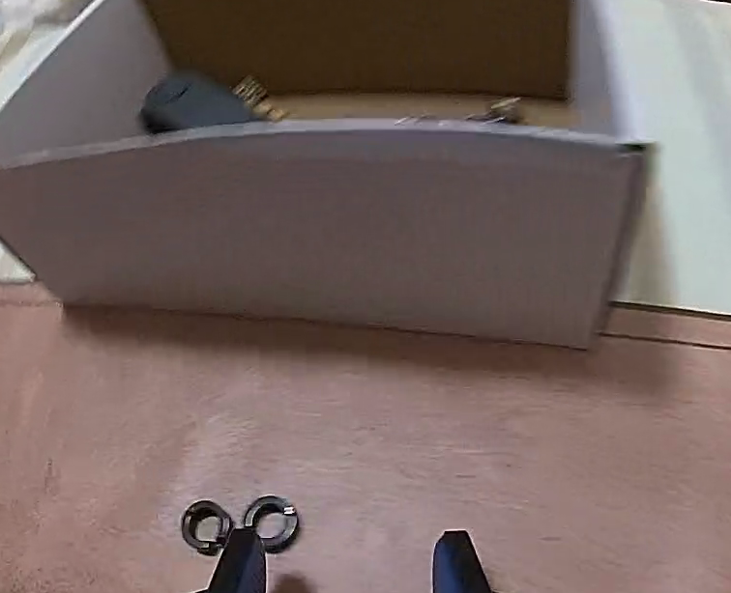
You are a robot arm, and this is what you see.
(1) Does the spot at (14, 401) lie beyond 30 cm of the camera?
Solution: no
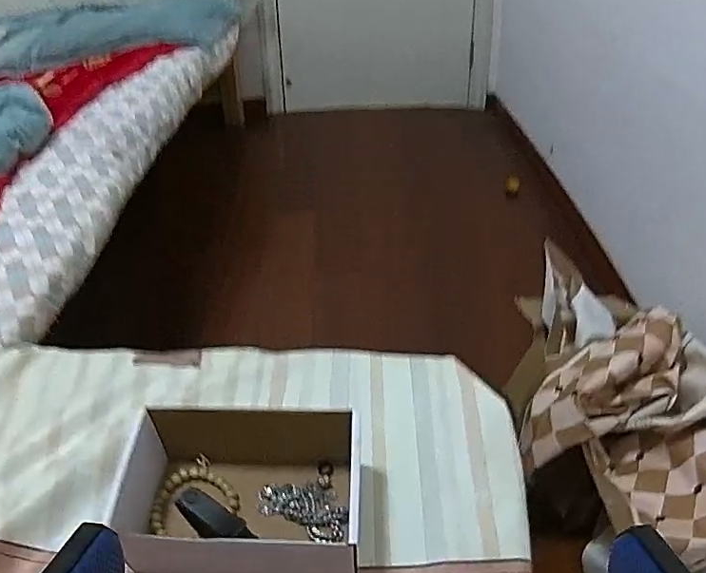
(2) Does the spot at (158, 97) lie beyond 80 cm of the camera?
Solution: yes
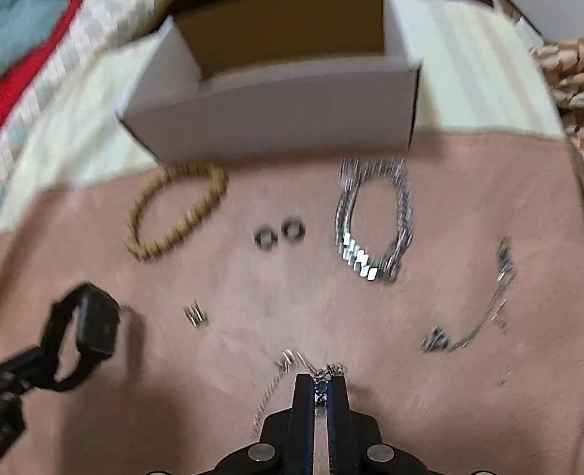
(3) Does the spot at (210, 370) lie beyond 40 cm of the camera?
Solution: no
